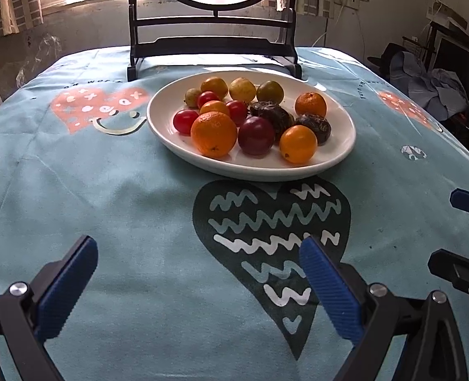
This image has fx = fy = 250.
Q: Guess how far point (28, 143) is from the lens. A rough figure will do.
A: 23 cm or so.
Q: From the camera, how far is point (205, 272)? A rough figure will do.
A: Estimated at 17 cm.
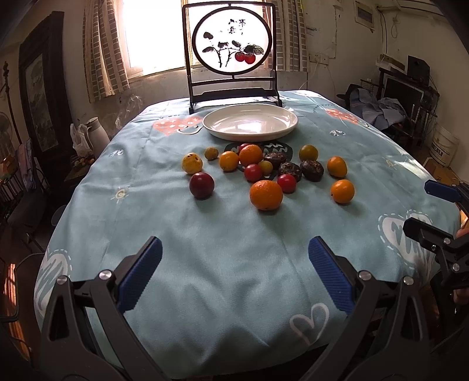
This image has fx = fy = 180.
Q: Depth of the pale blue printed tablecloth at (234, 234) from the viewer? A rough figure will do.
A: Around 22 cm.
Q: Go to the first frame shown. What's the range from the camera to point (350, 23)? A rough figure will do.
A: It's roughly 103 cm from the lens.
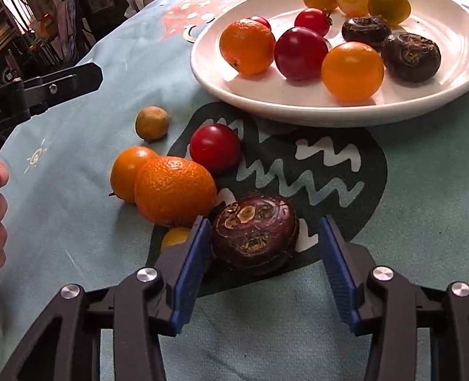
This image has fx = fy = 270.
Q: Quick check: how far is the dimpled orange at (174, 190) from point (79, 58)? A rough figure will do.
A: I get 196 cm.
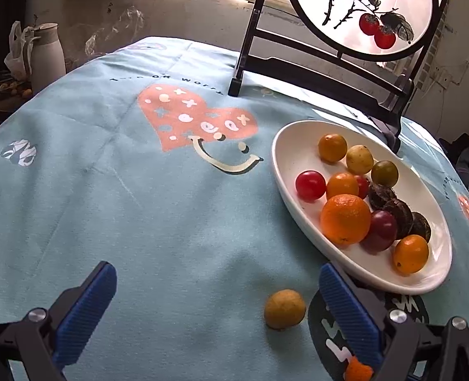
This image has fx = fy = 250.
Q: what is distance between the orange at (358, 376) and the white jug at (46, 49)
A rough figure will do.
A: My estimate is 99 cm.
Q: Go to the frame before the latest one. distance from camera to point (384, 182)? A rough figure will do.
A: The camera is 13 cm from point (384, 182).
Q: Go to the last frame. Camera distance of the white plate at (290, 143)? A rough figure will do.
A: It's roughly 29 cm from the lens.
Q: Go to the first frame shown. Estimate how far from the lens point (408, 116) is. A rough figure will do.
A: 39 cm.
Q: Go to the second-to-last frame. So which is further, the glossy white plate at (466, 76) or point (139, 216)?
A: The farther one is point (139, 216).
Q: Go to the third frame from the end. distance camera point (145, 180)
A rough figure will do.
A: 32 cm or so.
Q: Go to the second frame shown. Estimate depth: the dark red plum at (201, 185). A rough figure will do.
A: It's about 26 cm away.
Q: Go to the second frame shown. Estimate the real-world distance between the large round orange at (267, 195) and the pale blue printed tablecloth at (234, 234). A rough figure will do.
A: It's about 7 cm.
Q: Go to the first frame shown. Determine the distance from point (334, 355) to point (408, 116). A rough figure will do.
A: The distance is about 45 cm.
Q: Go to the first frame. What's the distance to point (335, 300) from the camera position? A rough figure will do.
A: The depth is 8 cm.
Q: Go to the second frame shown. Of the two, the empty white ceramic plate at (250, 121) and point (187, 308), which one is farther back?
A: Probably the empty white ceramic plate at (250, 121).
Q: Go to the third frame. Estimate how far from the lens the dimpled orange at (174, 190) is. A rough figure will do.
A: I'd estimate 13 cm.
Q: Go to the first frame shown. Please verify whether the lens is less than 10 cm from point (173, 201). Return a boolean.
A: false
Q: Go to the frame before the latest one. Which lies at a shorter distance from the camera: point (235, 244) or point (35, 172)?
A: Point (235, 244) is the nearer one.
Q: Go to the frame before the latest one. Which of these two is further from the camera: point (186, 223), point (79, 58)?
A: Point (79, 58) is the more distant one.
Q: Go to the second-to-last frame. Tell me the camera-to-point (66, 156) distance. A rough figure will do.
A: 25 cm or so.
